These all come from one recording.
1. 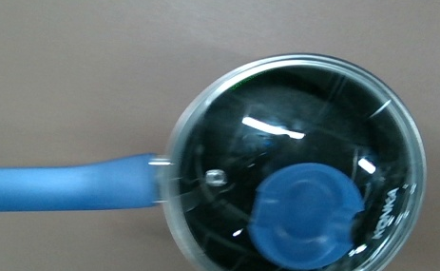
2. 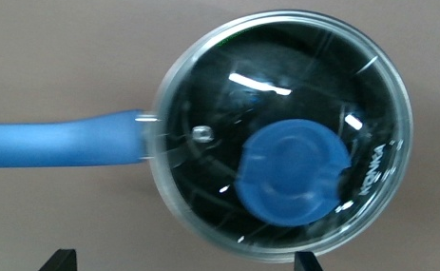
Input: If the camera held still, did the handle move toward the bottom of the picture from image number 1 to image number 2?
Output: no
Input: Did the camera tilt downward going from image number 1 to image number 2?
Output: yes
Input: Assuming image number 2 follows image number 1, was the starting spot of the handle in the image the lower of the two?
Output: yes
